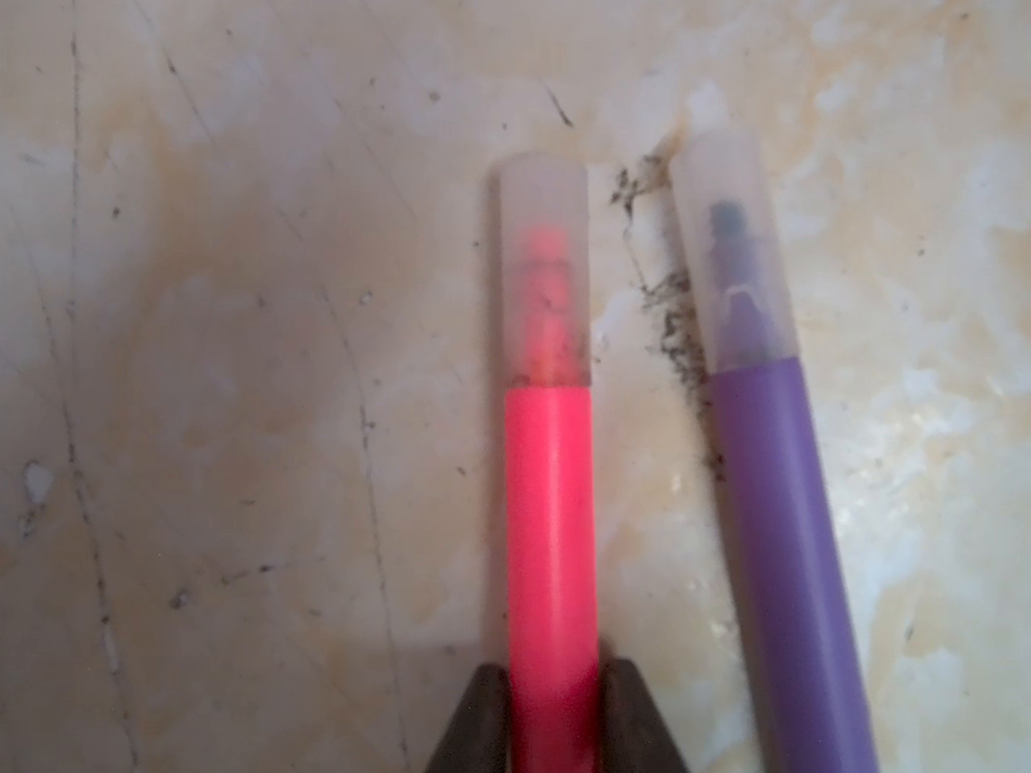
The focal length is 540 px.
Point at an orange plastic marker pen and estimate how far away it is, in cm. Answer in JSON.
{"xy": [559, 314], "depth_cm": 9.0}
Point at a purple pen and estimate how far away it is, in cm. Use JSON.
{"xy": [823, 771], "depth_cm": 8.5}
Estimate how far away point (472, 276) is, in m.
0.100
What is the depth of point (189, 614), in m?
0.101
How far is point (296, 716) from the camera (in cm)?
9.9
